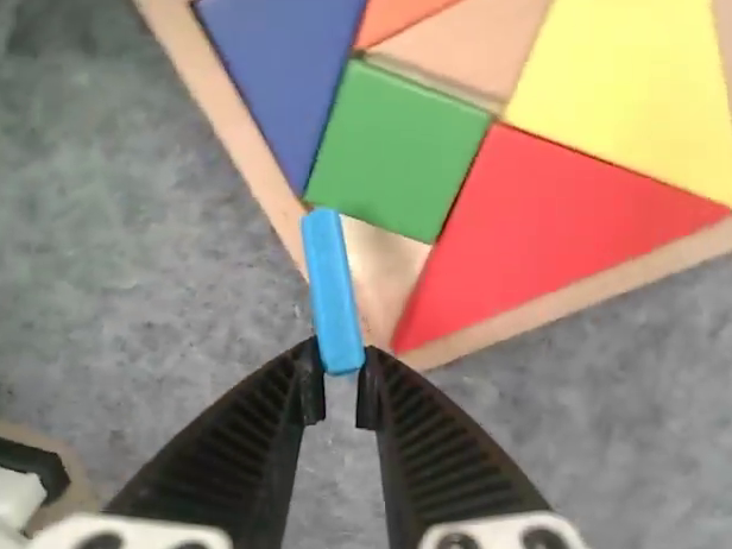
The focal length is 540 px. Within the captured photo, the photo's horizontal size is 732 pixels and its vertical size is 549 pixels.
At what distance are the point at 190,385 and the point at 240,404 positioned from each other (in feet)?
0.248

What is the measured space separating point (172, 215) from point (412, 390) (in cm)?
7.9

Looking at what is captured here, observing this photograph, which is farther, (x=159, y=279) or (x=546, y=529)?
(x=159, y=279)

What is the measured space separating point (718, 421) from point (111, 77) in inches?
8.33

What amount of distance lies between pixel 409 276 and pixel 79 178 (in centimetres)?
8.9

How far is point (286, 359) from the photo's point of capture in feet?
0.367

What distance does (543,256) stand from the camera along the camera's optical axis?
14.2 cm

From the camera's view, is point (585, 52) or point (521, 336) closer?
point (585, 52)

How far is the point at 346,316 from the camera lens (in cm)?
11.5

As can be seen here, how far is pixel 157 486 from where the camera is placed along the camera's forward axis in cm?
8.2

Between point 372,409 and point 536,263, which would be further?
point 536,263

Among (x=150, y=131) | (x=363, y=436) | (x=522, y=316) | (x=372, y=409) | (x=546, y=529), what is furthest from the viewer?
(x=363, y=436)

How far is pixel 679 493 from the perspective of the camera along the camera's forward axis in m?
0.200

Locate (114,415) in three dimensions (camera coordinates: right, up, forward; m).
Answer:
(-0.079, -0.044, 0.170)

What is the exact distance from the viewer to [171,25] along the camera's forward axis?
115 mm

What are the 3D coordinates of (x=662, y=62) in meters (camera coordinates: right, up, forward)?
(0.068, 0.049, 0.124)

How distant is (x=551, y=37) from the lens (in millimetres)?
121

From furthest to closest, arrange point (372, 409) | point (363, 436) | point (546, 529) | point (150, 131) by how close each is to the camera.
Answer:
1. point (363, 436)
2. point (150, 131)
3. point (372, 409)
4. point (546, 529)

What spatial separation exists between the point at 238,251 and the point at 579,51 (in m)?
0.098

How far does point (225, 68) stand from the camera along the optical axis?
0.397ft

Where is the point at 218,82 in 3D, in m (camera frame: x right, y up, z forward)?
(-0.033, 0.043, 0.120)

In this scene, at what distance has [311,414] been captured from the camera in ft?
0.365
